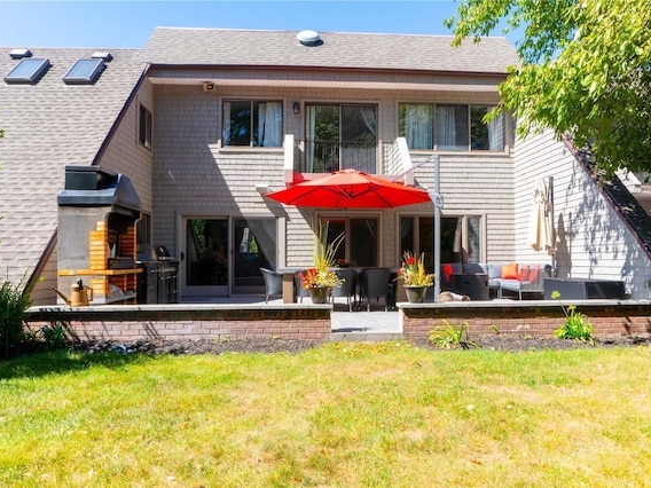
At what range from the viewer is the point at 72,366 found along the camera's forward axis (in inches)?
202

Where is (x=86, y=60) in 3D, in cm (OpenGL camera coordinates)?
(-669, 516, -1262)

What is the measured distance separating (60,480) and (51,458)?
34 centimetres

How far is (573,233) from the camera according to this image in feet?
31.4

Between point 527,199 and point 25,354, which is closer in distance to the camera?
point 25,354

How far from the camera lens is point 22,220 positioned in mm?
8113

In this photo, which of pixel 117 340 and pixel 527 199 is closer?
pixel 117 340

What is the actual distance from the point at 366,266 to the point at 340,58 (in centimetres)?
580

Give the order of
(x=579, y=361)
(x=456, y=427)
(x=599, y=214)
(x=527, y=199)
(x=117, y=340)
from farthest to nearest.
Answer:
1. (x=527, y=199)
2. (x=599, y=214)
3. (x=117, y=340)
4. (x=579, y=361)
5. (x=456, y=427)

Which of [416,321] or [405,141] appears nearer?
[416,321]

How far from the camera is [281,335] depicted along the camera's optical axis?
20.5ft

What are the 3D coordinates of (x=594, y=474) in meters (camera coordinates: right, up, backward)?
(1.62, -1.39, -2.61)

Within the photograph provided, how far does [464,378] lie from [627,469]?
75.2 inches

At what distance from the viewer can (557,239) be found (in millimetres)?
9909

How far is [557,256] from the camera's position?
33.5 feet

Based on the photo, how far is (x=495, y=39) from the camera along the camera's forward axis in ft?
47.1

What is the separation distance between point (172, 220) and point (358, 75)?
20.1 feet

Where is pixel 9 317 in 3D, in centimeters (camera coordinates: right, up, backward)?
(-394, -92, -566)

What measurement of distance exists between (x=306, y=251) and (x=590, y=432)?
357 inches

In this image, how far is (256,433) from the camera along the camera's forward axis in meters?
3.28

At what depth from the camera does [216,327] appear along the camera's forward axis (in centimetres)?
629

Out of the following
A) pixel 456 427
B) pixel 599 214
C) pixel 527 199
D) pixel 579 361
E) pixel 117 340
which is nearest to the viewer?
pixel 456 427

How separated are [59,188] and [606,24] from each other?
9218 mm
